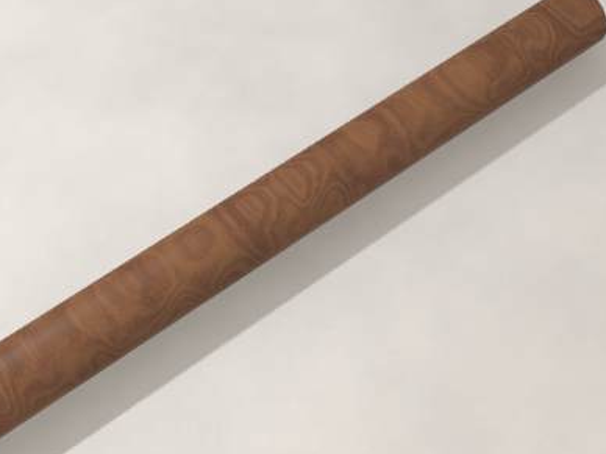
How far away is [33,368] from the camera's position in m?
0.407

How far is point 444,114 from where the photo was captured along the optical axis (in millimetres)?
460

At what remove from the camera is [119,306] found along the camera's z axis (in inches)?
16.44

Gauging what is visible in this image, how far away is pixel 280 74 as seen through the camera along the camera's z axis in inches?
19.65

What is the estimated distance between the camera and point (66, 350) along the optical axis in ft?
1.348

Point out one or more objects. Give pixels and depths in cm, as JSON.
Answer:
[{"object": "hammer", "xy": [100, 323], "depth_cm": 41.5}]
